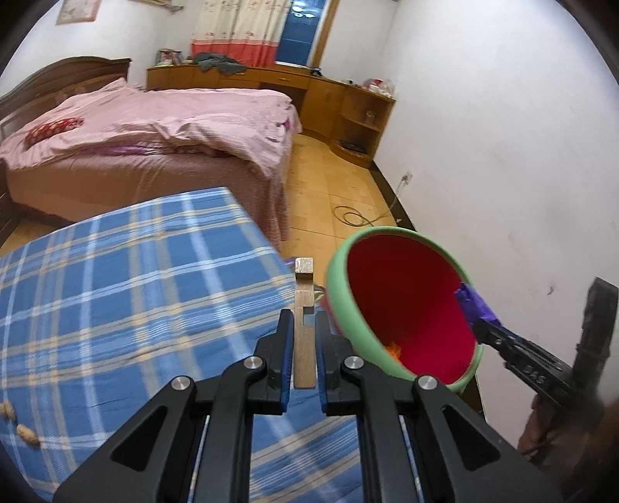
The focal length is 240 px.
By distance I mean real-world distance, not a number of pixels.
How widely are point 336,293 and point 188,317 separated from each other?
14.3 centimetres

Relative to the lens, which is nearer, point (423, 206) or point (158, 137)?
point (158, 137)

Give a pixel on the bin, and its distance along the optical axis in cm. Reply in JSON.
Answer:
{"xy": [344, 308], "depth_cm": 21.1}

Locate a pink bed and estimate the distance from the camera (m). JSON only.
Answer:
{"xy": [154, 128], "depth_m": 0.635}

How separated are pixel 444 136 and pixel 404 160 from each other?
19.82 inches

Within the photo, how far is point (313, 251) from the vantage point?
118.2 cm

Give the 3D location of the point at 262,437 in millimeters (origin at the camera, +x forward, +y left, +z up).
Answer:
(139, 33, -136)

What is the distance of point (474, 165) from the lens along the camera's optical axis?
0.881 metres

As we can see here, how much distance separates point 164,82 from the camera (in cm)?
212.0

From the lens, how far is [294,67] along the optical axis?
250.1cm

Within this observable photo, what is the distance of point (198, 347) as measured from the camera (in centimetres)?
18.0

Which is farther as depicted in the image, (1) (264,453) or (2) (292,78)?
(2) (292,78)

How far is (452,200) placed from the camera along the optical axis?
3.432 ft

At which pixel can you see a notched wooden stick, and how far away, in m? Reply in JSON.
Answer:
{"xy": [303, 308], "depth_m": 0.126}

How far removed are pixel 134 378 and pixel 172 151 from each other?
2.491ft

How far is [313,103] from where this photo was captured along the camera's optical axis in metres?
2.452

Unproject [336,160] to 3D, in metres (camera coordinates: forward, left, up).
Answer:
(2.301, -0.305, 0.983)

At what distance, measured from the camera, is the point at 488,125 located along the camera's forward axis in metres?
0.747

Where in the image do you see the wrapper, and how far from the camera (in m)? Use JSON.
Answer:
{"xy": [473, 306], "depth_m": 0.194}

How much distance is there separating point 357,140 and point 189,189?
88.38 inches

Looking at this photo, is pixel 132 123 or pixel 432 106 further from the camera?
pixel 432 106
